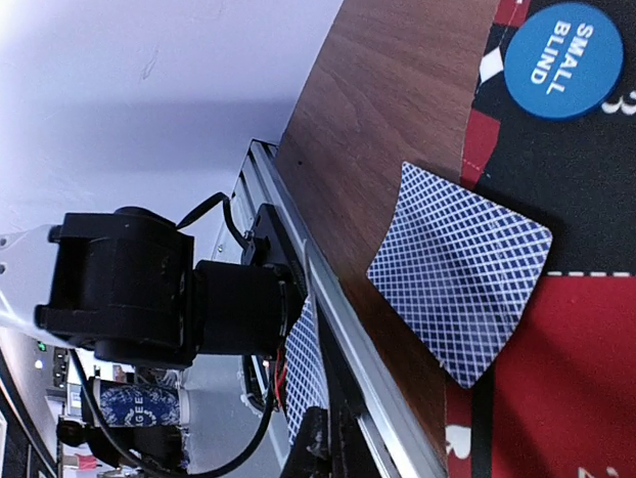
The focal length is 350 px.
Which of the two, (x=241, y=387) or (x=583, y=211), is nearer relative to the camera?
(x=583, y=211)

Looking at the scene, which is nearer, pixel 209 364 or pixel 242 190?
pixel 242 190

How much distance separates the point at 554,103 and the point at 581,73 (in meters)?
0.015

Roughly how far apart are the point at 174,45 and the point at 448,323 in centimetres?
34.4

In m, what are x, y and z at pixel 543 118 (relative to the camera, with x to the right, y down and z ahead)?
(0.078, -0.042, 0.098)

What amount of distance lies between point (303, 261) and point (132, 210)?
0.114 meters

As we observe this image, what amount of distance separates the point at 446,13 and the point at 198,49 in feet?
0.842

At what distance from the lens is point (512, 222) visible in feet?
0.323

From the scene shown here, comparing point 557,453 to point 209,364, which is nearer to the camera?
point 557,453

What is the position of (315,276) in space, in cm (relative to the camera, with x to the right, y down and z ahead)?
(-0.2, 2.4, 21.7)

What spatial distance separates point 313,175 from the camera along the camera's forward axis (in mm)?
248

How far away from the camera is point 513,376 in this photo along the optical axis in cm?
9.8

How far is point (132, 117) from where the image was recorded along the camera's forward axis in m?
0.329

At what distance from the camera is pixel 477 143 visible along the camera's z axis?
0.125m

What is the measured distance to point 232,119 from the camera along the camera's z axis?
36.7 cm

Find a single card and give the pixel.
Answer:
[308, 376]

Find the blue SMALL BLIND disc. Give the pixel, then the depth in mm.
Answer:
(561, 59), 88 mm

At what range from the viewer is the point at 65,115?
298mm

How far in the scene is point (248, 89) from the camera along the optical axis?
0.349 metres
